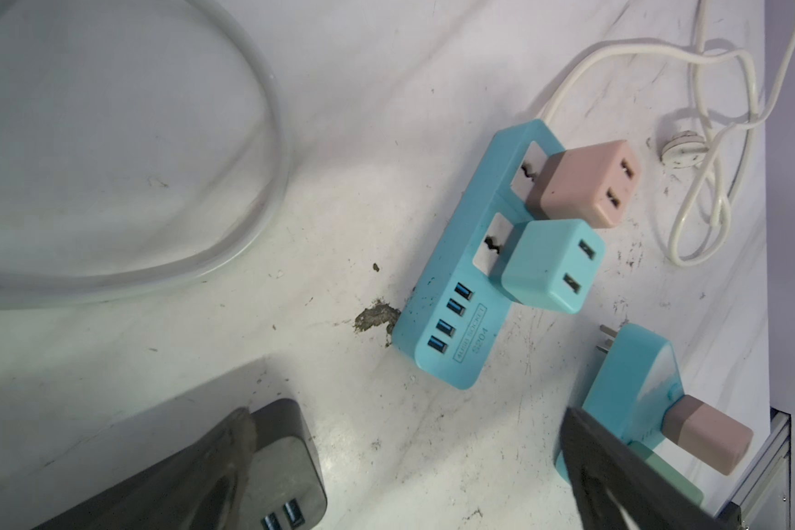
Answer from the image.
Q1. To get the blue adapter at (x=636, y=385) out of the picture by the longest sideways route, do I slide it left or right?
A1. left

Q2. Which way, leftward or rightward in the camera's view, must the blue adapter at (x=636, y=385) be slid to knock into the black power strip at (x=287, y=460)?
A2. leftward

